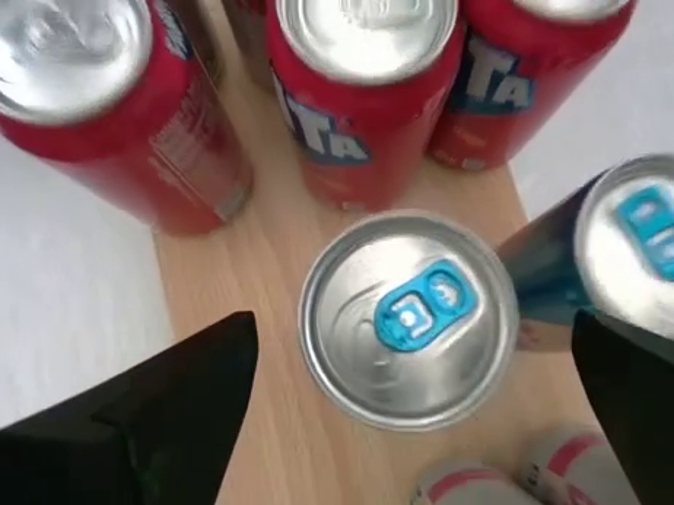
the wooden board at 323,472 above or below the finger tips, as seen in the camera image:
below
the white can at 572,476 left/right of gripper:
right
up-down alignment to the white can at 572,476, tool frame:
down 3.4 inches
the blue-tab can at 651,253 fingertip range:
2.4 inches
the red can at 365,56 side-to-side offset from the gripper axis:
left 0.5 inches
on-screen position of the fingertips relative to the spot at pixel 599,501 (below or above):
above
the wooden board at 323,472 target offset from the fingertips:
left 1.3 inches, down 4.6 inches and forward 3.2 inches
